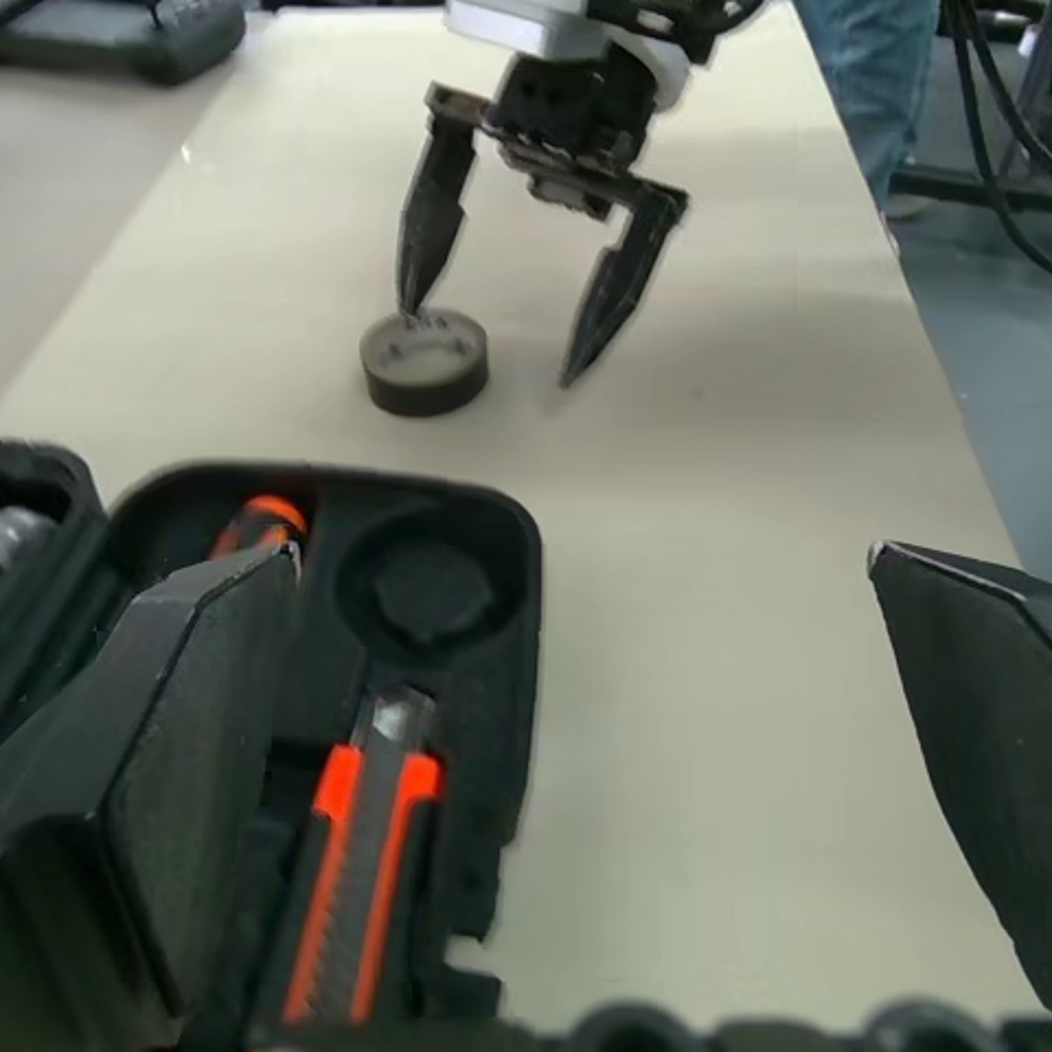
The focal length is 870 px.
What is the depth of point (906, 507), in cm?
29.5
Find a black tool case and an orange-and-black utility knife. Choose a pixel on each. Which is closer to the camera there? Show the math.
Black tool case: pixel (101, 822), depth ≈ 5.8 cm
Orange-and-black utility knife: pixel (338, 974), depth ≈ 18.2 cm
Depths: 5.8 < 18.2
Answer: black tool case
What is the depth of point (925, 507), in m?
0.29
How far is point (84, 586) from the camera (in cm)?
25.1
